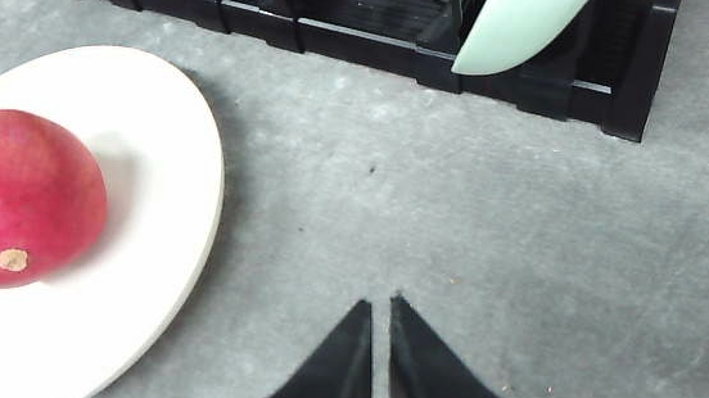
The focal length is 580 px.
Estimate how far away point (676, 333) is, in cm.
20.9
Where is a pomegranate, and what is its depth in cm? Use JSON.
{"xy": [21, 200], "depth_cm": 23.5}
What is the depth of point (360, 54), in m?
0.293
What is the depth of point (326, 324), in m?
0.241
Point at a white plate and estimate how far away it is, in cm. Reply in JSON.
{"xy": [149, 258], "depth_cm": 27.8}
